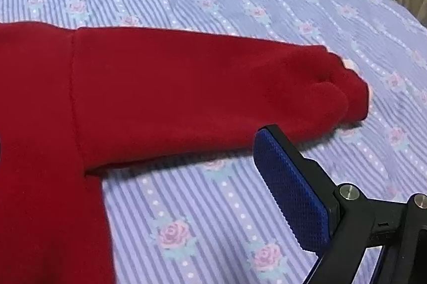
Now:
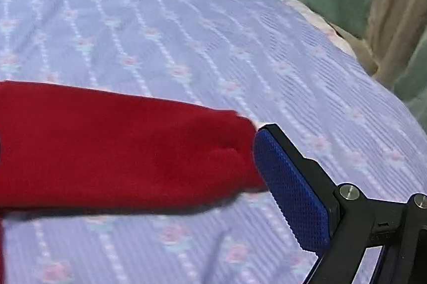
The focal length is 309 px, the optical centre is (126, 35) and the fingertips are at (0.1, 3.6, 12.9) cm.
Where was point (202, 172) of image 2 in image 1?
[305, 107]
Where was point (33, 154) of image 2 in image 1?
[131, 99]
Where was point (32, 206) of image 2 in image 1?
[137, 158]
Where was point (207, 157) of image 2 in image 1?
[308, 91]
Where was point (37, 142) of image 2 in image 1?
[134, 86]
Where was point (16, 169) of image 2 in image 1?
[108, 118]
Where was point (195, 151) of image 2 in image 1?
[295, 86]
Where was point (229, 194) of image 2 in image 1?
[331, 129]
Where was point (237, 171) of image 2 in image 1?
[338, 103]
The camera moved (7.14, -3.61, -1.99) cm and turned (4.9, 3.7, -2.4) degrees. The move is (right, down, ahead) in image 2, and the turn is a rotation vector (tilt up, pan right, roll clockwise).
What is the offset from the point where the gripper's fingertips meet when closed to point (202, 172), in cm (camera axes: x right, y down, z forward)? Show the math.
Match in image 1: (305, 107)
Lens distortion: too large to triangulate
Depth by eye: about 25.1 cm
Right of the camera: about 6.7 cm
Down from the camera: about 12.3 cm
Offset = (right, down, depth) - fingertips = (6.7, 12.3, 25.1) - (0.1, 3.6, 12.9) = (6.6, 8.7, 12.2) cm
Between the fingers? no
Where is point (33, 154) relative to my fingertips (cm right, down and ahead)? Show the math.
Match in image 1: (131, 99)
Lens distortion: too large to triangulate
Depth by eye: about 25.3 cm
Right of the camera: about -8.4 cm
Down from the camera: about 10.6 cm
Offset = (right, down, depth) - fingertips = (-8.4, 10.6, 25.3) - (0.1, 3.6, 12.9) = (-8.5, 7.0, 12.4) cm
Between the fingers? no
